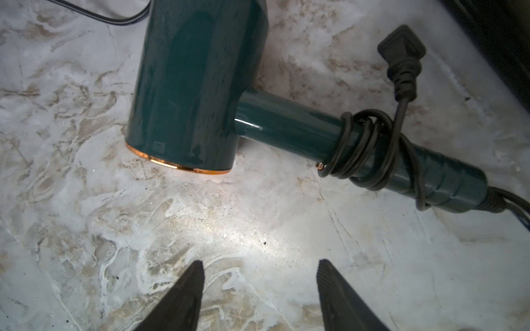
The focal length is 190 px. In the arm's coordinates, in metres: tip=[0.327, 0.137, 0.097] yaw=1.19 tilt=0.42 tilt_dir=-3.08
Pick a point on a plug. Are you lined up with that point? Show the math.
Plug: at (401, 48)
Where the gripper would land: (278, 213)
Gap right in the image ≈ 0.082 m
Gap up in the image ≈ 0.119 m
Image right, in the arm's axes = (cos(yaw), sin(yaw)) = (cos(1.19), sin(1.19)) = (0.372, 0.928)
Image up, in the arm's axes = (-sin(yaw), cos(yaw)) = (-0.928, 0.372)
Move = gap right * image right + gap up * image up = 0.082 * (0.372, 0.928) + 0.119 * (-0.928, 0.372) = (-0.080, 0.120) m
New position = tip + move = (0.327, 0.137) + (-0.080, 0.120) = (0.247, 0.257) m
Distance to move = sqrt((-0.080)^2 + 0.120^2) = 0.144 m
Lined up (within 0.02 m)? 0.144 >= 0.02, so no
